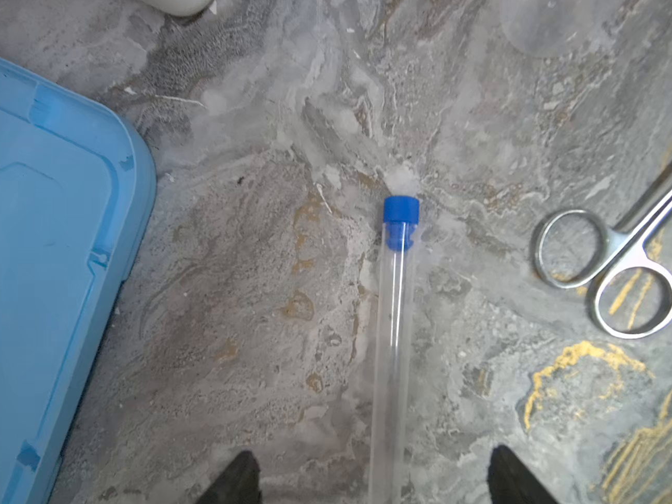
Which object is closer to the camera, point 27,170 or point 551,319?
point 551,319

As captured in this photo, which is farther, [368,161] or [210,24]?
[210,24]

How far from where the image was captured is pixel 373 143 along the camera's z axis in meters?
0.163

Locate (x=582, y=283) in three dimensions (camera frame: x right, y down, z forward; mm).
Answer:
(99, 12, 130)

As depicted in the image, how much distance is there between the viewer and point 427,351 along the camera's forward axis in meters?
0.148

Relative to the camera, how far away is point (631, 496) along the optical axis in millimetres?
120

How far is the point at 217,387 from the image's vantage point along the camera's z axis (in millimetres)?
176

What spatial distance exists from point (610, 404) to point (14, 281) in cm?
29.9

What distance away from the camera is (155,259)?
192 mm

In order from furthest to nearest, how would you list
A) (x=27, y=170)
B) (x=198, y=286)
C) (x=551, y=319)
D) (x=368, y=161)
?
(x=27, y=170) → (x=198, y=286) → (x=368, y=161) → (x=551, y=319)

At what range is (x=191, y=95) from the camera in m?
0.194

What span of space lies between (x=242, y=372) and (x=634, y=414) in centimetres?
17.0

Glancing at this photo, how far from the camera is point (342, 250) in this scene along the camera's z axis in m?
0.163

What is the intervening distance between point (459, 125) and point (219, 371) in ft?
0.513

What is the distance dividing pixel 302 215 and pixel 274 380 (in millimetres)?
75

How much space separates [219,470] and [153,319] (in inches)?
3.08

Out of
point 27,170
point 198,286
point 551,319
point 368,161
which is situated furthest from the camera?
point 27,170

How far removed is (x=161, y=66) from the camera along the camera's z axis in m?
0.201

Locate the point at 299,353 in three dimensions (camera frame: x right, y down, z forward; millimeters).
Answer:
(-16, 45, 165)

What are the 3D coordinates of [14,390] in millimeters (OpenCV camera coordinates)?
(-172, 71, 205)

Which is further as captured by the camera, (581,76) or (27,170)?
(27,170)

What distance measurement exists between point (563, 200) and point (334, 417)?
0.134m

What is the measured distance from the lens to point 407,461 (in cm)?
14.6
